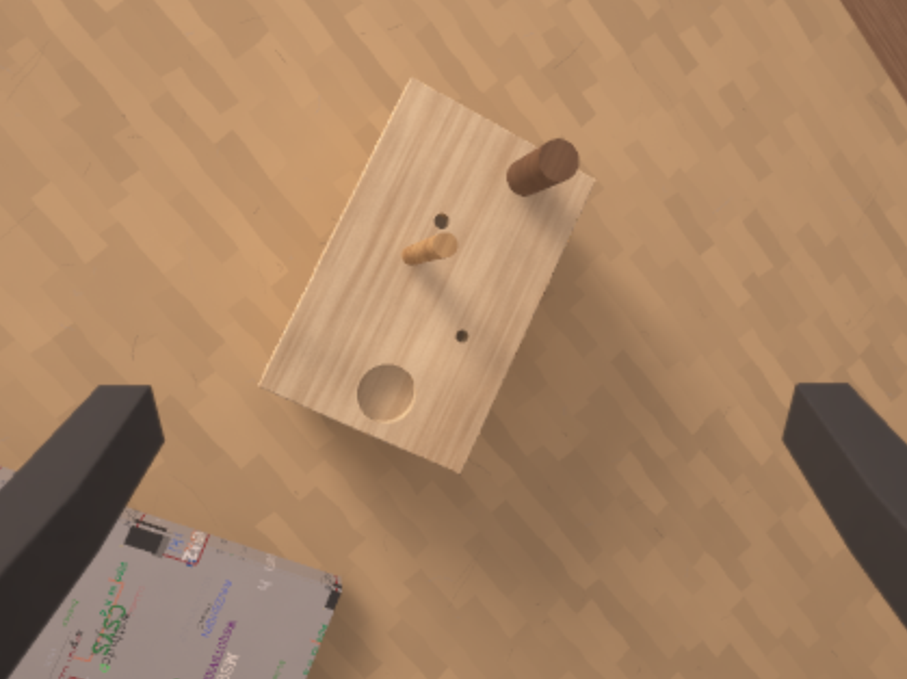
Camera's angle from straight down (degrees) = 13 degrees
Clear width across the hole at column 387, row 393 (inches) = 1 inch
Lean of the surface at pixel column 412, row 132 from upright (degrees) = 90 degrees
